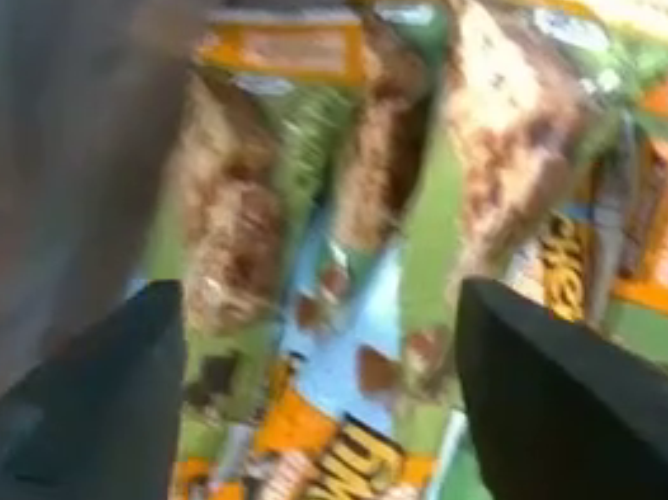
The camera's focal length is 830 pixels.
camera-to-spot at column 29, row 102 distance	172 mm
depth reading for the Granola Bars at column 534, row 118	132 mm
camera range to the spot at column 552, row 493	83 mm
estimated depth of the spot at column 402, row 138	149 mm
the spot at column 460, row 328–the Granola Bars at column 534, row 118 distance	44 mm
